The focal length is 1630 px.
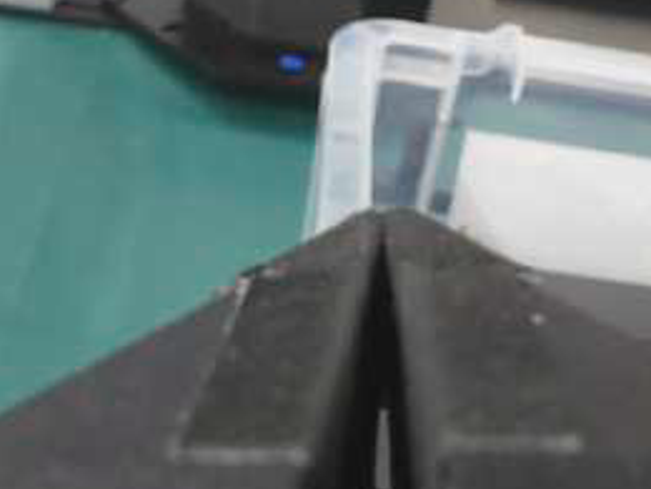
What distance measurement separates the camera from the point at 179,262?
0.650m

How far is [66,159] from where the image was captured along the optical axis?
0.718 meters

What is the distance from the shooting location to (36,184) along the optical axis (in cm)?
69.8

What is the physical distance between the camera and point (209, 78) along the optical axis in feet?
2.486

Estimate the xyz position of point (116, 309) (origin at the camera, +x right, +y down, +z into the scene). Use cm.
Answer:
(-7.9, 2.5, 62.2)

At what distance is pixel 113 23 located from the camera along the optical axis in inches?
32.54

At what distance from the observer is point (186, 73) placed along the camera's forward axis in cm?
79.3

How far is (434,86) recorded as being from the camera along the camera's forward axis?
491mm

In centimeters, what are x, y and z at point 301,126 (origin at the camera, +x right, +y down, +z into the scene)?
(-1.1, -5.4, 75.2)

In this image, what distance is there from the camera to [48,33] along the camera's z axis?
32.41 inches

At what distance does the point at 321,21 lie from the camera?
74.8 centimetres

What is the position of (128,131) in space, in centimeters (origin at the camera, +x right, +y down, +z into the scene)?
(-8.9, -5.1, 74.1)
